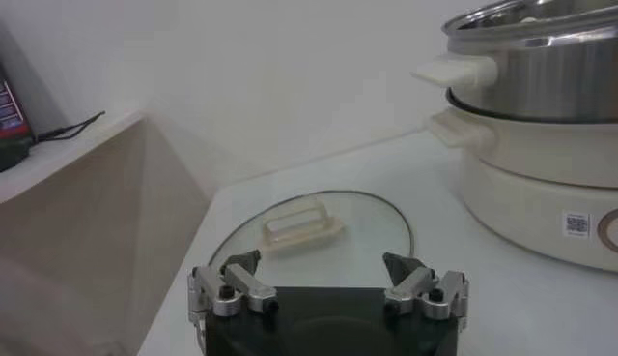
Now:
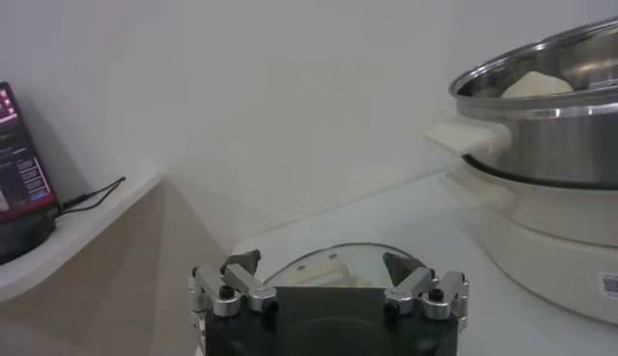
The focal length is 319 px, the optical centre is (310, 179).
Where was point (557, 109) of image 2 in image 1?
[549, 37]
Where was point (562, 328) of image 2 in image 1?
[524, 267]
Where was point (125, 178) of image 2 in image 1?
[104, 112]
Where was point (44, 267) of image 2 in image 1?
[14, 186]
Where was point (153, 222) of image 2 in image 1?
[134, 161]
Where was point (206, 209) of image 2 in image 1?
[189, 152]
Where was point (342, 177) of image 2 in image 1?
[329, 128]
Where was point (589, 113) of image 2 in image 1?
[580, 40]
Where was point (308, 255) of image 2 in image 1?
[291, 200]
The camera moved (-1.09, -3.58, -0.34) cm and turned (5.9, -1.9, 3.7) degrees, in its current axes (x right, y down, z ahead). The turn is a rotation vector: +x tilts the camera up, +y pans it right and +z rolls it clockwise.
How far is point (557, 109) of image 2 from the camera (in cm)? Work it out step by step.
Same point in image 1: (549, 37)
Lens distortion: small
Without the rotation = (549, 37) rotated by (-5.9, 1.9, -3.7) degrees = (547, 57)
Parallax in y = 57 - 109 = -52 px
Pixels from centre = 57 - 179 = -122 px
Depth = (focal length × move down - pixels from centre × move ahead) / parallax = (319 × (-3.58) - (-122) × (-0.34)) / (-52) = (-1142.02 - 41.48) / (-52) = -1183.5 / (-52) = 22.8 cm
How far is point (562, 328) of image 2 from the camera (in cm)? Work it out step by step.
Same point in image 1: (524, 267)
Lens distortion: small
Without the rotation = (524, 267) rotated by (-5.9, 1.9, -3.7) degrees = (554, 291)
Parallax in y = 291 - 328 = -37 px
Pixels from centre = 291 - 179 = 112 px
Depth = (focal length × move down - pixels from centre × move ahead) / parallax = (319 × (-3.58) - 112 × (-0.34)) / (-37) = (-1142.02 - (-38.08)) / (-37) = -1103.94 / (-37) = 29.8 cm
